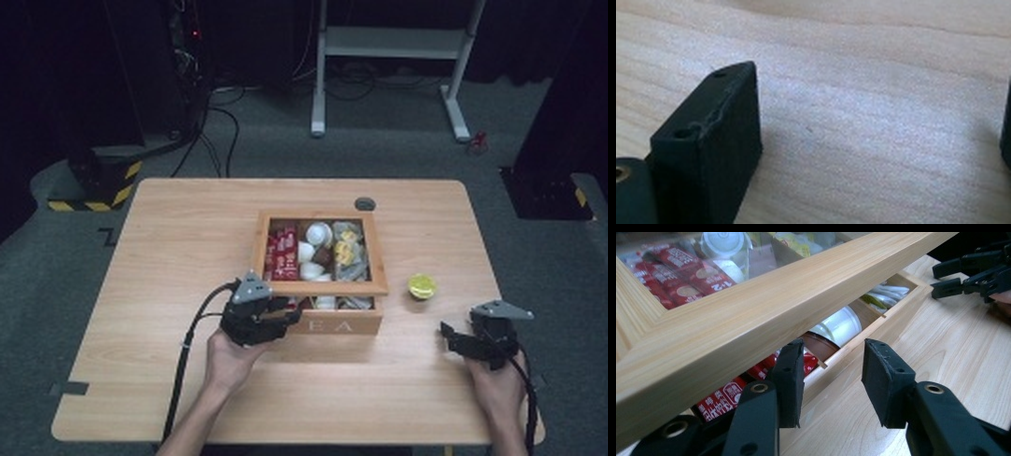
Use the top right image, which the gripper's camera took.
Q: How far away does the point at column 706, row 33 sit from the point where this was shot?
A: 0.125 m
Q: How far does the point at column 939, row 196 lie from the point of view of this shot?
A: 0.100 m
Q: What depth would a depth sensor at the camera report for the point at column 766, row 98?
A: 0.114 m
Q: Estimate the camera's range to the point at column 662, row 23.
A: 0.127 m
